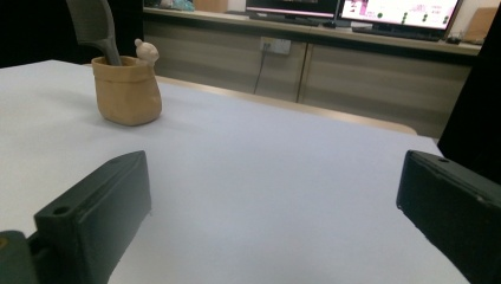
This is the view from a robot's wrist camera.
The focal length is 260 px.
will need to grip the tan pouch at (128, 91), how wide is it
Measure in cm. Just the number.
7.9
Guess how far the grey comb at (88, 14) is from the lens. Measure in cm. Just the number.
34.7
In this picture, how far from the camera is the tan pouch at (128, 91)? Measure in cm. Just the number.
32.1
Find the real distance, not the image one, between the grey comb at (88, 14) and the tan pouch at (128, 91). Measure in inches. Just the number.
5.2
